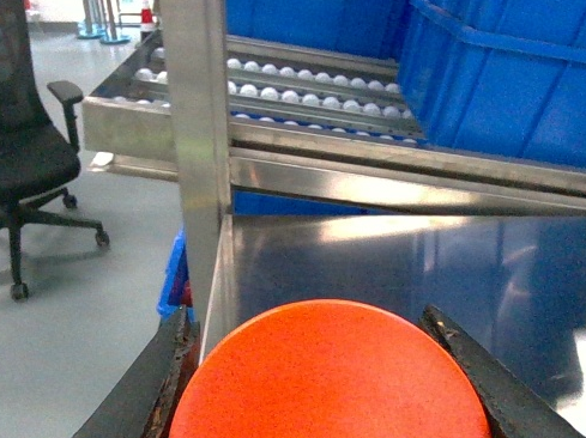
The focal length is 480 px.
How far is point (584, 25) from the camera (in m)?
0.593
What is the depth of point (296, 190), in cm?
63.3
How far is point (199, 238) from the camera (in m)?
0.658
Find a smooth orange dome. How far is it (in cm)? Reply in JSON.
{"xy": [325, 397], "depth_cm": 6.5}
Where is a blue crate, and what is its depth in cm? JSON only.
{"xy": [339, 0], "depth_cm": 101.3}
